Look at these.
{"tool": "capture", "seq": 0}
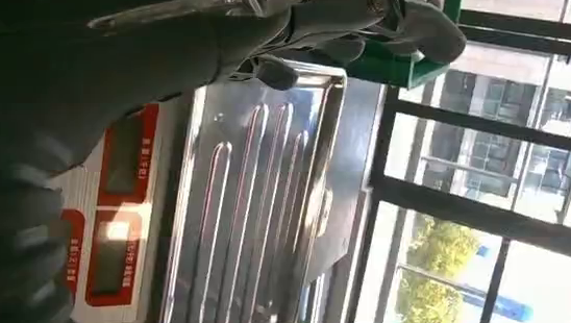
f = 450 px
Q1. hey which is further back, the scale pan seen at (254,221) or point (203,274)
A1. The scale pan seen at (254,221)

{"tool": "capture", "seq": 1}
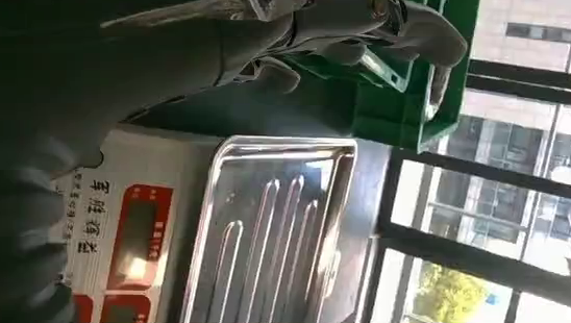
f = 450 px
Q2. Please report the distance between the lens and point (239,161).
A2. 1.1 ft

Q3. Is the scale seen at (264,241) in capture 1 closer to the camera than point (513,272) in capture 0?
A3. Yes

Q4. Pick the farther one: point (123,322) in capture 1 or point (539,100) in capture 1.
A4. Point (539,100) in capture 1

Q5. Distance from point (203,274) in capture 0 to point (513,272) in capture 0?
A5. 8.7 ft

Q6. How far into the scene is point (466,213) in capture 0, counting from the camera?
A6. 8.9 ft

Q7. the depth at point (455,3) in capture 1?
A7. 2.6 ft

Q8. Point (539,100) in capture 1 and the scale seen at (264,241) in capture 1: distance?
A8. 8.8 ft

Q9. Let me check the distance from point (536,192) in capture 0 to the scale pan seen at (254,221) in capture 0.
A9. 8.3 ft

